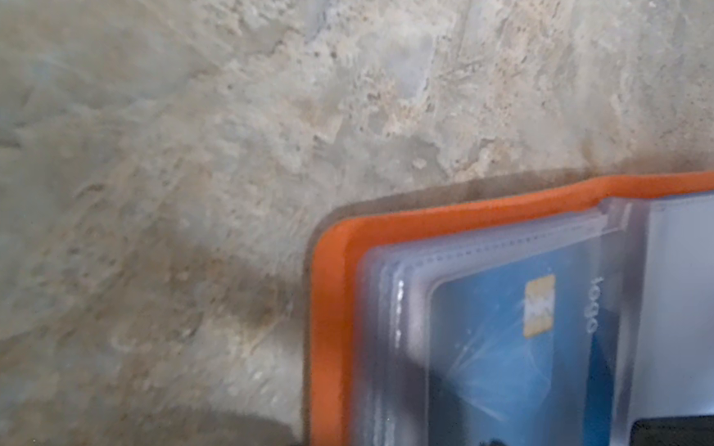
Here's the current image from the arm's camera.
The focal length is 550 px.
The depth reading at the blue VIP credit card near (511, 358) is 115 mm.
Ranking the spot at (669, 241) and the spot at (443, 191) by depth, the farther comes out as the spot at (669, 241).
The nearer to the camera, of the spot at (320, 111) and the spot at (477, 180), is the spot at (320, 111).
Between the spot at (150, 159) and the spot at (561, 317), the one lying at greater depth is the spot at (561, 317).
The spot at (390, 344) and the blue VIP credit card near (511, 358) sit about 30 mm from each other.
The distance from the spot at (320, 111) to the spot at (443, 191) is 31 mm.
